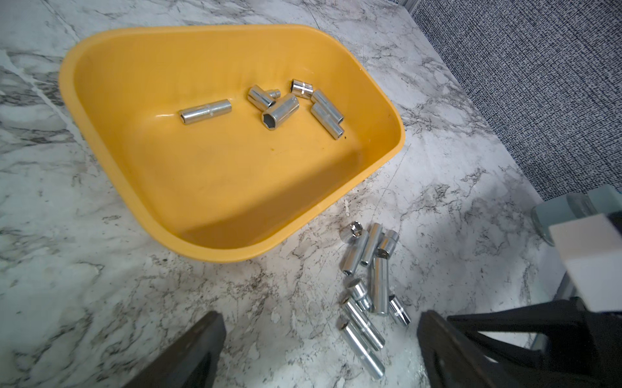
Suppose wrapping paper unrolled sideways across the frame reached the chrome socket at column 201, row 112 first and the short socket at column 357, row 288 second. Which edge, left or right, did it start at? Answer: left
With pixel columns counted from the left edge, is the chrome socket at column 201, row 112's column minus the centre column positive or negative? Answer: negative
If this picture were rotated 90 degrees clockwise, which of the chrome socket at column 201, row 112 or the short socket at column 357, row 288 would be further left? Answer: the short socket
